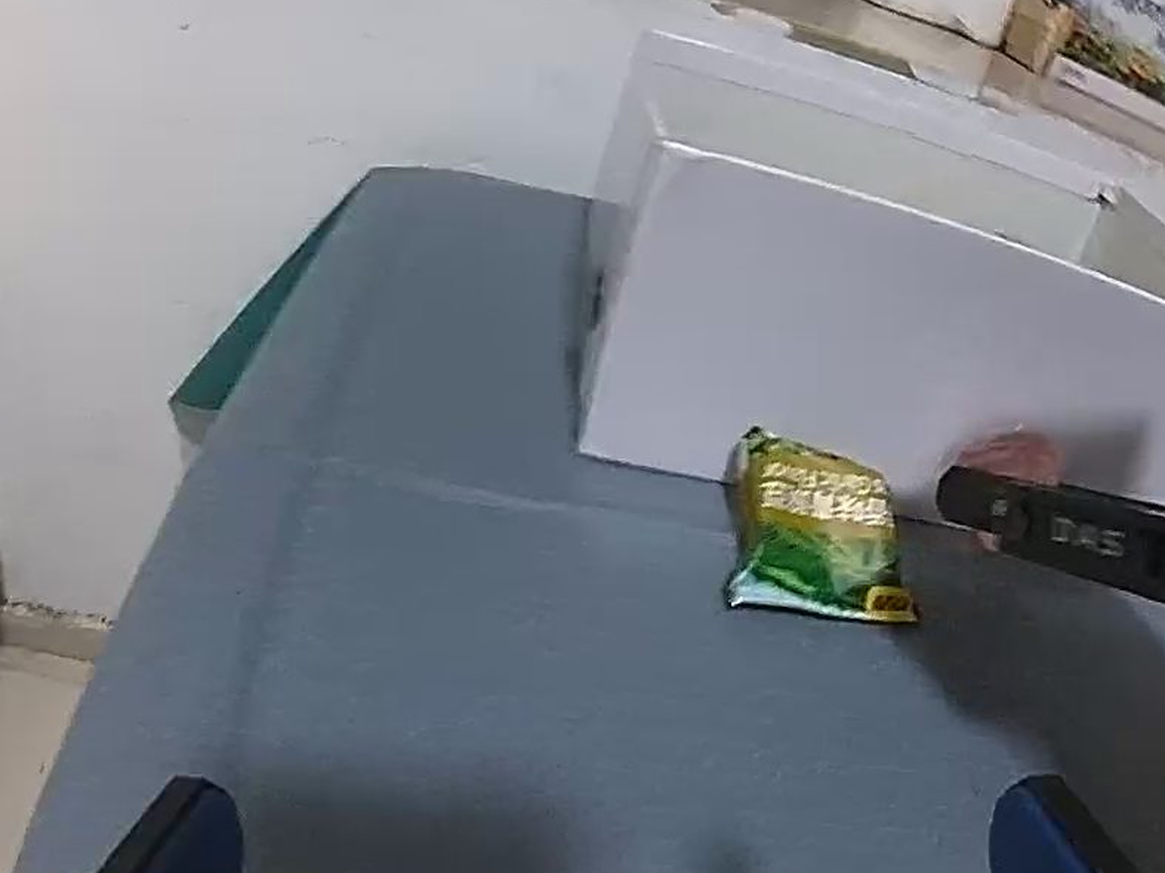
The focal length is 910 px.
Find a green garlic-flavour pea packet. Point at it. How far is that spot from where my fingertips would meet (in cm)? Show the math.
Where the fingertips would meet: at (620, 757), depth: about 13.1 cm
Green garlic-flavour pea packet: at (816, 520), depth: about 29.5 cm
Forward = object depth - fingertip depth = 29.5 - 13.1 = 16.4 cm
Right of the fingertips: about 6.4 cm
Down from the fingertips: about -3.5 cm
Distance = sqrt(forward^2 + right^2 + down^2) = sqrt(16.4^2 + 6.4^2 + (-3.5)^2) = 17.9 cm
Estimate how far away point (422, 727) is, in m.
0.226
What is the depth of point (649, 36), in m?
0.410
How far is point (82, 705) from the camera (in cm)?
20.5
